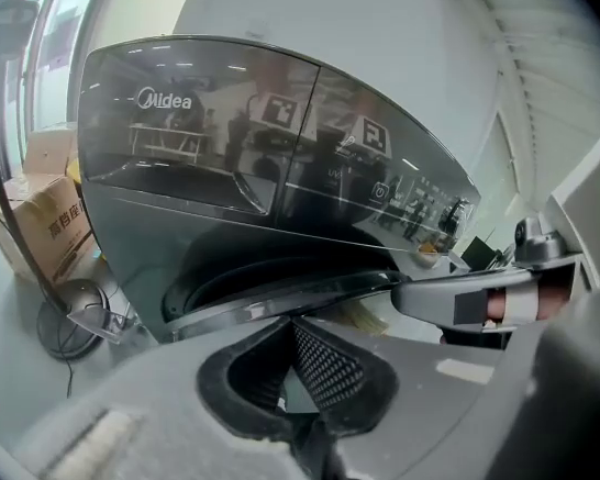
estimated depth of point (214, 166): 4.2 in
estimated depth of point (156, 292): 7.0 in
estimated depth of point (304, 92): 3.5 in
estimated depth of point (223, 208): 5.0 in
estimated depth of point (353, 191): 5.5 in
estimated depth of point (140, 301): 7.3 in
